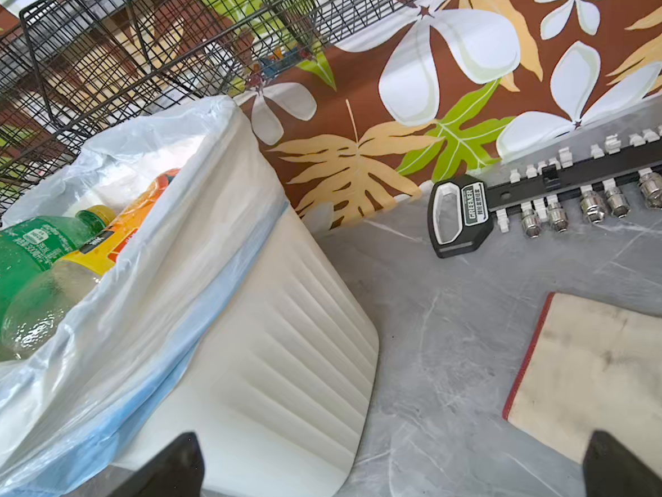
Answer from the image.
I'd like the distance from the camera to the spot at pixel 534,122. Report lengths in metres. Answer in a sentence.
In this image, the depth of the spot at pixel 534,122 is roughly 0.504 metres.
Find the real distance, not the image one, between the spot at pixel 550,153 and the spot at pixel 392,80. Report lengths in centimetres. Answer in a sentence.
A string stretched from the spot at pixel 550,153 to the spot at pixel 392,80 would measure 23.4 centimetres.
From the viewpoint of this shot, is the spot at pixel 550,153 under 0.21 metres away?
no
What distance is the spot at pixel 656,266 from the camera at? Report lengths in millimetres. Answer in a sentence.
Looking through the camera, the spot at pixel 656,266 is about 325 millimetres away.
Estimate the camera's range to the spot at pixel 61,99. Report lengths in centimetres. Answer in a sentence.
The distance from the camera to the spot at pixel 61,99 is 54.9 centimetres.
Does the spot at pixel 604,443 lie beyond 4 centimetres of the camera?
yes
